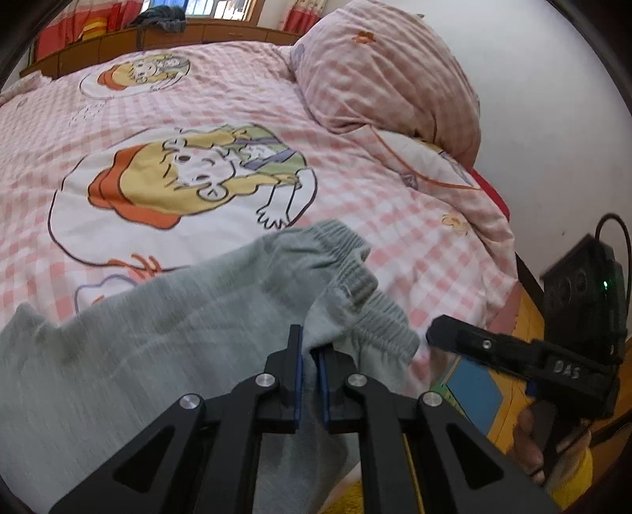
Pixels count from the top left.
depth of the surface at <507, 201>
0.789 m.
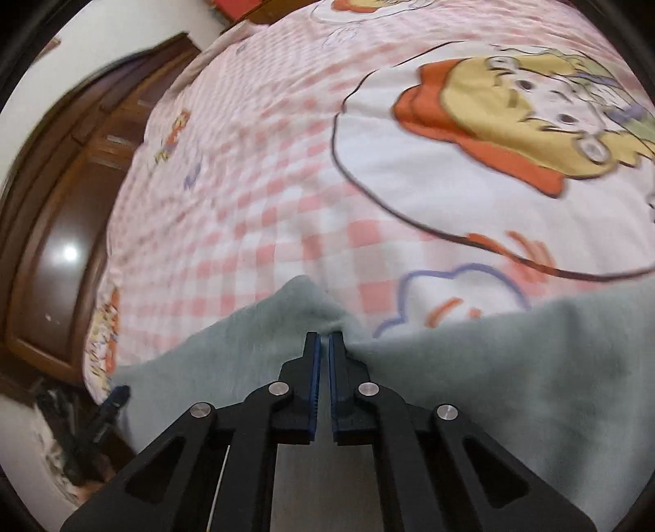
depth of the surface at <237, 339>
0.142 m.
